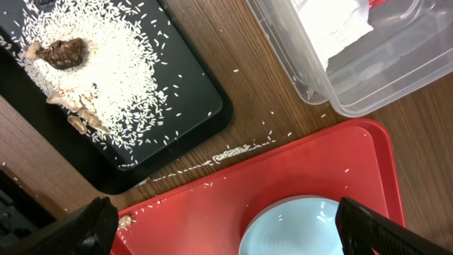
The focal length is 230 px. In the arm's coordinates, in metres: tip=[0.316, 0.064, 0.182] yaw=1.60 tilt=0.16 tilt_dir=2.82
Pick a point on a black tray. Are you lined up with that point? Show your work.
Black tray: at (197, 126)
Spot straight below the gripper: (217, 108)
Offset right in the picture ≈ -0.026 m
Offset up in the picture ≈ -0.022 m
Picture right, in the arm's axes = (cos(yaw), sin(yaw)) = (cos(1.60), sin(1.60)) = (-0.029, 1.000)
Picture up, in the arm's axes = (-sin(yaw), cos(yaw)) = (-1.000, -0.029)
Move = offset right × picture right + offset up × picture up = -0.026 × (-0.029, 1.000) + (-0.022) × (-1.000, -0.029) = (0.023, -0.025) m
Target = tip + move = (0.316, 0.064) + (0.023, -0.025) = (0.339, 0.039) m
Distance to move = √(0.023² + (-0.025)²) = 0.034 m
Lined up (within 0.02 m)? 0.034 ≥ 0.02, so no
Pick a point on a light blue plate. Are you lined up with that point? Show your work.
Light blue plate: at (291, 229)
Spot straight below the gripper: (217, 108)
Offset right in the picture ≈ 0.108 m
Offset up in the picture ≈ -0.182 m
Picture right, in the arm's axes = (cos(yaw), sin(yaw)) = (cos(1.60), sin(1.60)) = (-0.029, 1.000)
Picture up, in the arm's axes = (-sin(yaw), cos(yaw)) = (-1.000, -0.029)
Move = offset right × picture right + offset up × picture up = 0.108 × (-0.029, 1.000) + (-0.182) × (-1.000, -0.029) = (0.179, 0.113) m
Target = tip + move = (0.316, 0.064) + (0.179, 0.113) = (0.495, 0.177) m
Distance to move = √(0.179² + 0.113²) = 0.212 m
Lined up (within 0.02 m)? 0.212 ≥ 0.02, so no
